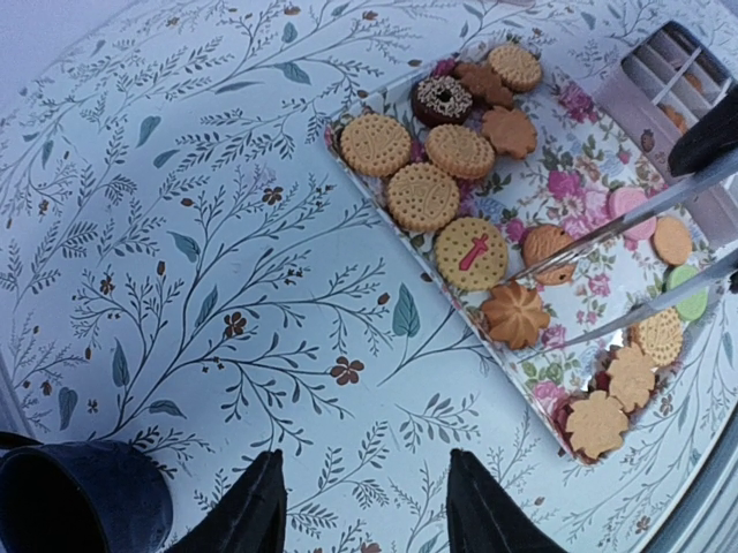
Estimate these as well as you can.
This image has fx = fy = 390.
Q1. Which way would a fan aimed from the brown chip cookie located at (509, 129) at the dark blue mug push the air, right or left as seen by the camera?
A1. Left.

Q2. Judged from the camera's view, is the sentence 'the dark blue mug is not on the gripper's left' true or false?
A2. False.

Q3. Would an on-camera flash light the brown chip cookie more strongly than the dark blue mug?
A3. No.

Q4. Suppose a lens blur is added that grows stronger with distance from the camera. Which of the brown chip cookie or the dark blue mug would be more blurred?
A4. The brown chip cookie.

